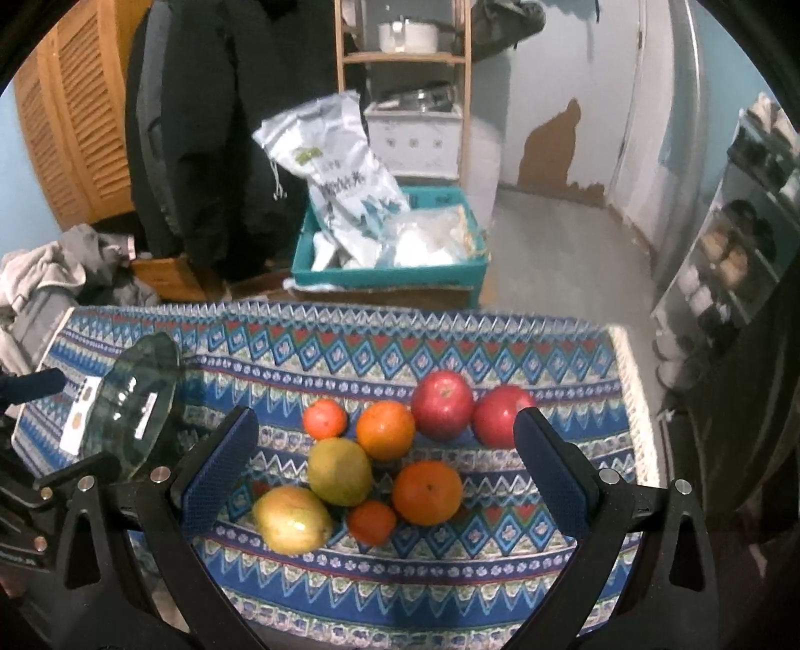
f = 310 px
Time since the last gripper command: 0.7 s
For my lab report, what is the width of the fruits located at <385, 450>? About 6.0 centimeters.
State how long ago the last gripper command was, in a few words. 0.7 s
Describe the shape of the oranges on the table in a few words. Round, like balls
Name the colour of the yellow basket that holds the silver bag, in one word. Teal
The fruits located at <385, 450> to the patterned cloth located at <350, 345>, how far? About 15.6 centimeters.
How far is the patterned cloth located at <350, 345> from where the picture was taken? About 39.6 centimeters.
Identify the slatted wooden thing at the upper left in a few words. Louvered wooden doors
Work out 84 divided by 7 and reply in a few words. 12
